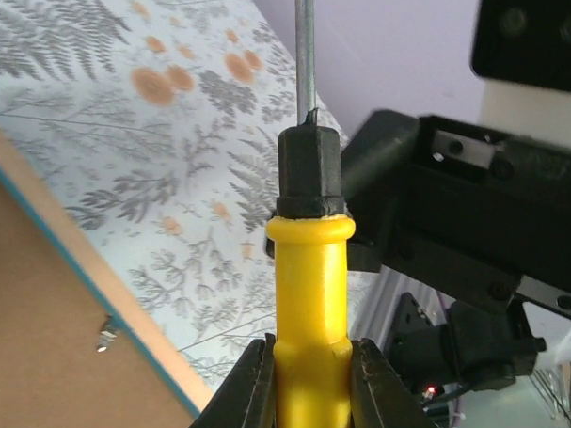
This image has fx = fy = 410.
The z-distance from the camera to the handle at 309,300 is 8 cm.
In this image, the depth of the point at 459,348 is roughly 38 cm.
Between the point at 2,245 and the point at 331,396, the greater distance from the camera belongs to the point at 2,245.
The 3D distance between the handle at 309,300 and the point at 331,396 comes to 2 cm.
The distance from the camera to the point at 518,258 is 15 cm.
Seen from the camera, the point at 328,285 lies at a depth of 8 cm.
